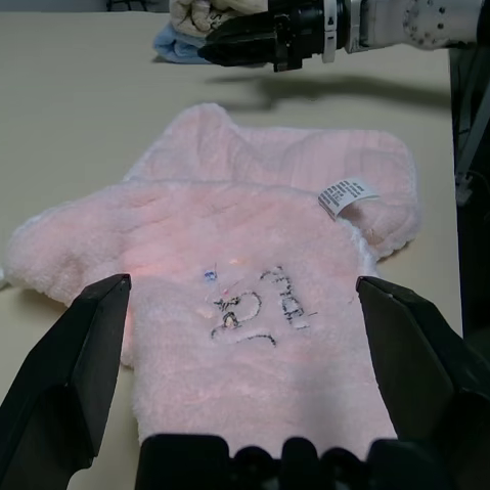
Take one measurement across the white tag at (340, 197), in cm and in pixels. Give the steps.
True size: about 2.5 cm
Edges: (324, 206), (366, 185)
Size in pixels = sqrt((366 - 324)^2 + (206 - 185)^2) = 47 px
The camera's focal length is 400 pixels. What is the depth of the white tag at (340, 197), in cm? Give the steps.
Distance from the camera = focal length * true size / size in pixels = 400 * 2.5 / 47 = 21.3 cm
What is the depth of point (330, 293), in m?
0.185
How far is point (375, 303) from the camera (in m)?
0.105
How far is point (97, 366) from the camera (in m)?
0.090
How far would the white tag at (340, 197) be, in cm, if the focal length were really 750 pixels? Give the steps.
Distance from the camera = focal length * true size / size in pixels = 750 * 2.5 / 47 = 39.9 cm
